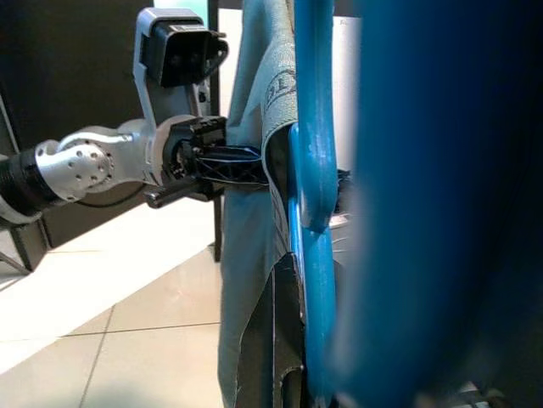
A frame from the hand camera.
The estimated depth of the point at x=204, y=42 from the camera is 10.0 inches.
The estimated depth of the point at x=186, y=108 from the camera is 11.1 inches.
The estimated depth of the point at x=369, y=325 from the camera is 3.0 inches.
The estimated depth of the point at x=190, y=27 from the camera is 9.7 inches.
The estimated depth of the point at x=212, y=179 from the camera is 8.8 inches.
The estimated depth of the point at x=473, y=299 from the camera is 2.9 inches.
